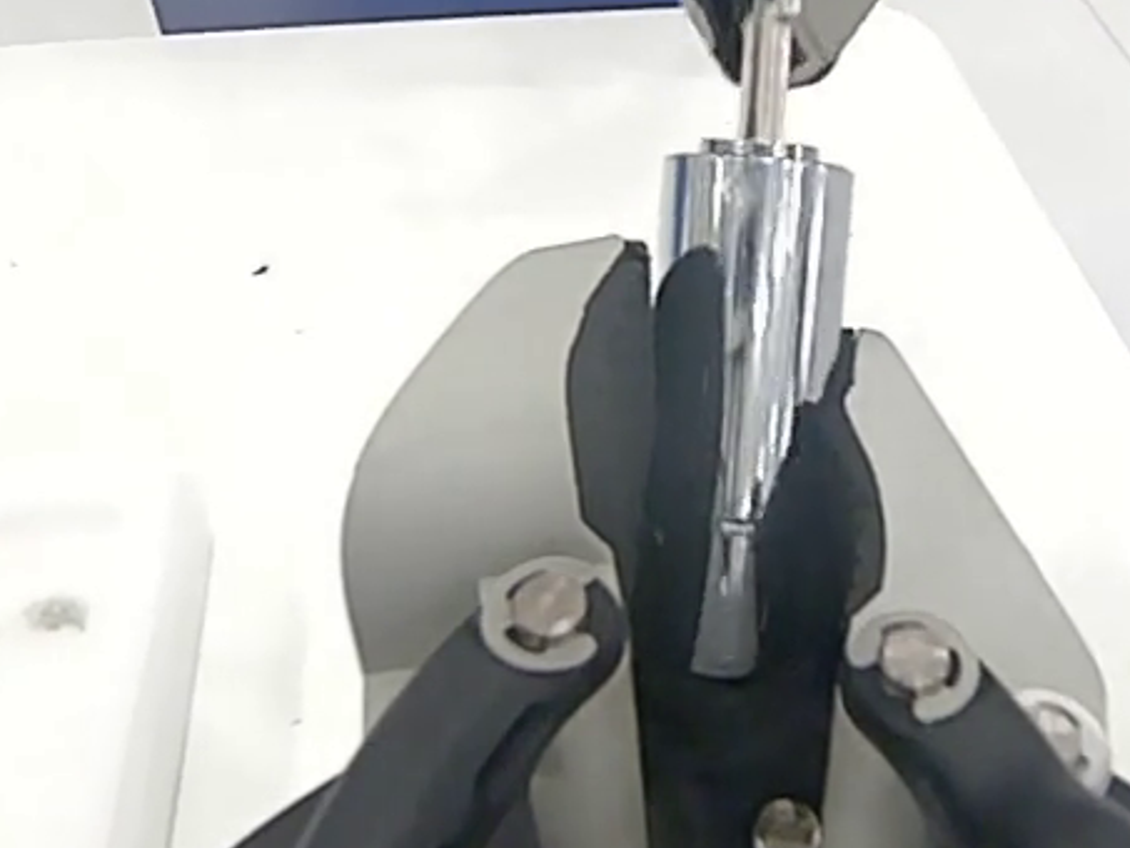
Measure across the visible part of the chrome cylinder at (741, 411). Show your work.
Physical span ≈ 4.8 cm
Endpoints: (723, 674), (760, 146)
Span in pixels = √((760 − 723)² + (674 − 146)²) = 529 px
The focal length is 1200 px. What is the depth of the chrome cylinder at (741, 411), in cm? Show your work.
Distance = focal length × physical span / span in pixels = 1200 × 4.8 / 529 = 10.9 cm
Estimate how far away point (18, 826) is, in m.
0.31
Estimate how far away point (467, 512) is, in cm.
9.4
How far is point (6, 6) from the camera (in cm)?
166.7
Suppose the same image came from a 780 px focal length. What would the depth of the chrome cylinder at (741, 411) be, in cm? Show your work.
Distance = focal length × physical span / span in pixels = 780 × 4.8 / 529 = 7.1 cm
